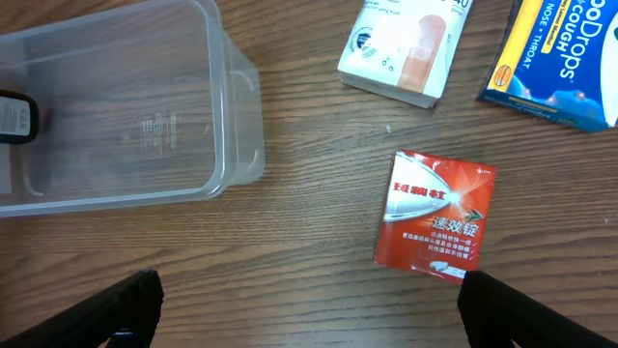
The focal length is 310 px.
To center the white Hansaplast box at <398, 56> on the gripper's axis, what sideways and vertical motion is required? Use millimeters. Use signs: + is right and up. +66, +54
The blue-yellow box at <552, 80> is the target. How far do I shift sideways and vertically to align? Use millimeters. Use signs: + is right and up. +164, +41
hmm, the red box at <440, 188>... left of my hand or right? right
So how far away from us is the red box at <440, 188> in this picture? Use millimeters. 225
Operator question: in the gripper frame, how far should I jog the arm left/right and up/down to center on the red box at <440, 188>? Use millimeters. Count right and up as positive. +96, -32
